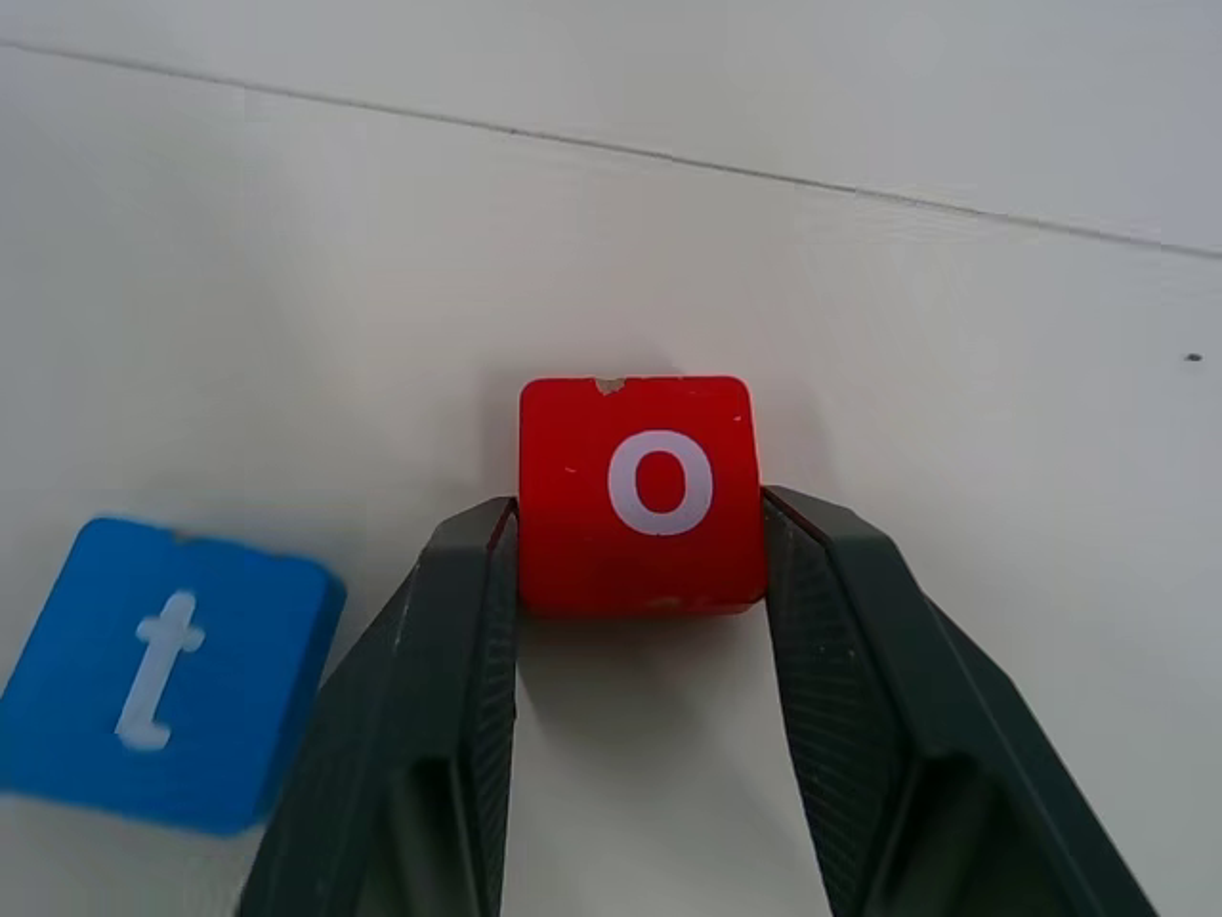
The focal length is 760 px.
Planning a pinch grasp on the red block at (x=638, y=472): how wide is it in mm?
About 31 mm.
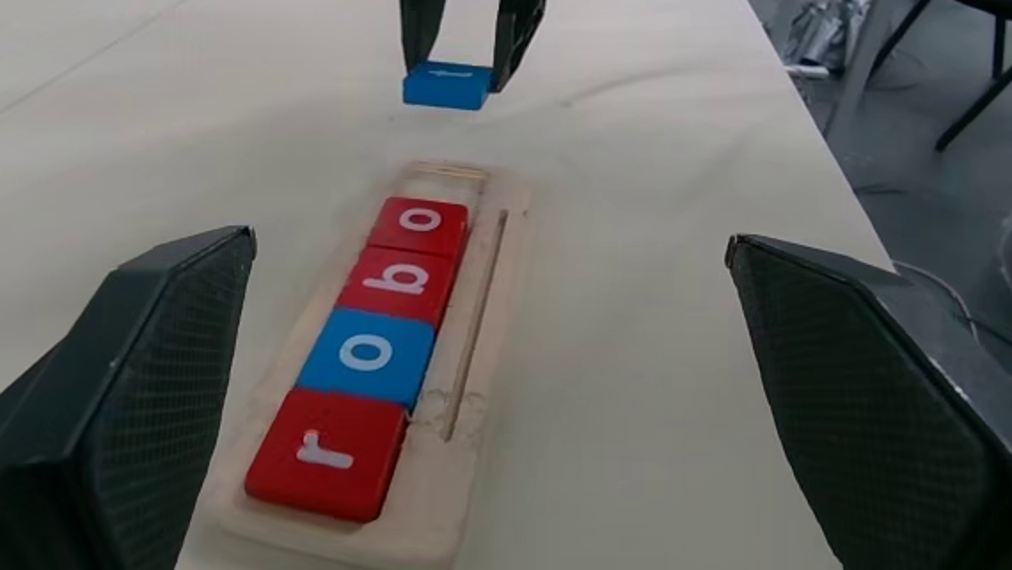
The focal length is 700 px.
Planning a pinch grasp on the blue block at (x=366, y=354): how wide is it in mm?
About 32 mm.
